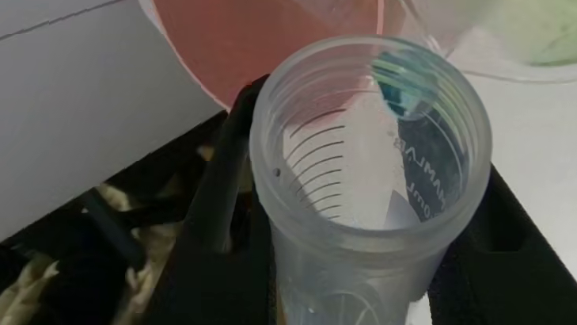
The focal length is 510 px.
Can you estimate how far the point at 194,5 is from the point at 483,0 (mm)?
157 mm
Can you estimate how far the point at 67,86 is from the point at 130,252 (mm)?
371 mm
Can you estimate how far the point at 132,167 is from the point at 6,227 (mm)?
254 mm
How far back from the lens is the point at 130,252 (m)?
0.780 m
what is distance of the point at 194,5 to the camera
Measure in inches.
11.2 in
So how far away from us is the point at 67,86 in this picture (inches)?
18.5 in
